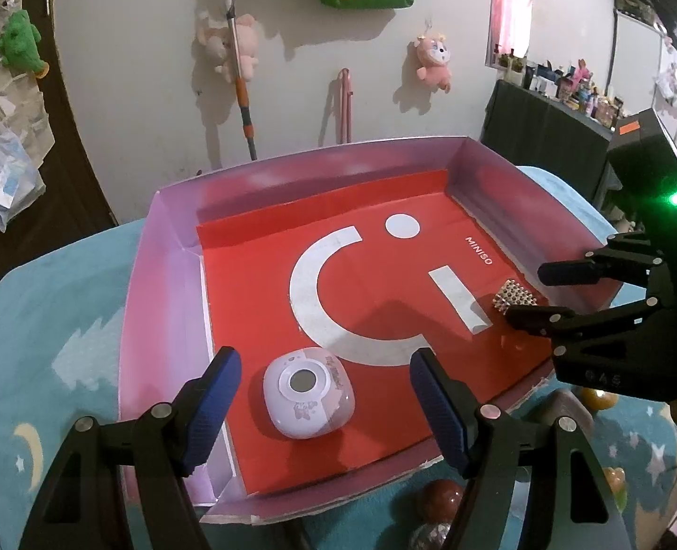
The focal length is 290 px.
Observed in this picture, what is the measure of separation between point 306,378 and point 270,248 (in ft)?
0.436

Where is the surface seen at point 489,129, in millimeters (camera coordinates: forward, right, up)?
(1190, 768, 727)

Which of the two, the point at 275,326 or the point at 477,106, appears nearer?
the point at 275,326

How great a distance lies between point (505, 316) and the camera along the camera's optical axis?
179 mm

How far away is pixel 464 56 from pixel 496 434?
141.9 centimetres

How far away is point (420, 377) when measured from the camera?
3.96 inches

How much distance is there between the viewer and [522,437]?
6.1 cm

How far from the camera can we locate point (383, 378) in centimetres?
16.9

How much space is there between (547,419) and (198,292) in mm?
263

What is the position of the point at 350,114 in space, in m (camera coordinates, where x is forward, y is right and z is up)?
(1.017, 0.054, 0.628)

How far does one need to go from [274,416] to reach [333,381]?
0.036 meters

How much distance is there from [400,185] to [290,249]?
0.127 metres

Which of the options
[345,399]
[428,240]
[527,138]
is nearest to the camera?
[345,399]

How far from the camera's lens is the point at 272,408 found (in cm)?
13.4

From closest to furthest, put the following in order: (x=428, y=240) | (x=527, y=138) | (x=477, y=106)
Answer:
1. (x=428, y=240)
2. (x=527, y=138)
3. (x=477, y=106)

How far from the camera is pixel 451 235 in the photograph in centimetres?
25.7

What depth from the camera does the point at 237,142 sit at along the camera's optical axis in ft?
3.288

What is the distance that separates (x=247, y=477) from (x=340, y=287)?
146mm

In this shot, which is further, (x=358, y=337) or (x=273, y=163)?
(x=273, y=163)

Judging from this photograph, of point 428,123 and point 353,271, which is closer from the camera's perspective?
point 353,271

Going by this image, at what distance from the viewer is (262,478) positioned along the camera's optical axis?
12.4 centimetres

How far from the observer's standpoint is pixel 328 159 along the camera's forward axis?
0.240 meters

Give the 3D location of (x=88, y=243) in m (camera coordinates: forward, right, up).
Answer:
(0.260, -0.309, 0.040)
